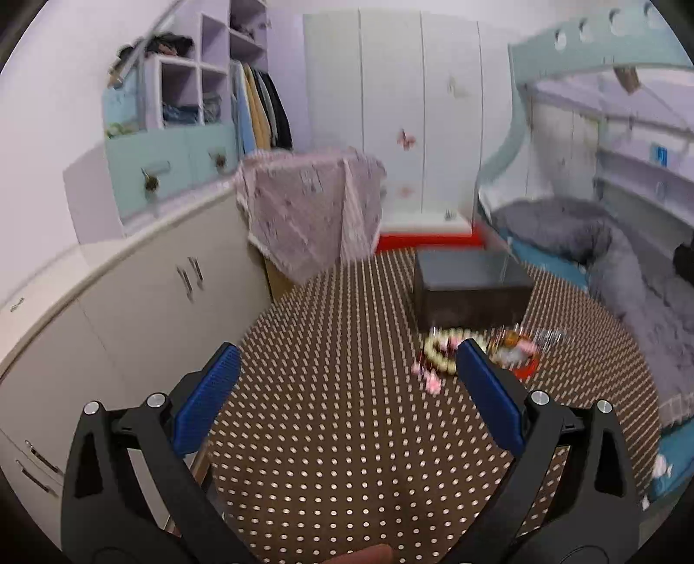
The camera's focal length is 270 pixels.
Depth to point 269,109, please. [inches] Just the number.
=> 48.9
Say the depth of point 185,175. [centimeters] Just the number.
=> 79.9
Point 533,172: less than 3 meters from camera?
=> Yes
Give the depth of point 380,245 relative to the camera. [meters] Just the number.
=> 1.540
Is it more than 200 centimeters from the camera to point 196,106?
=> No
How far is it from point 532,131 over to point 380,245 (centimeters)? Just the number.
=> 137.0
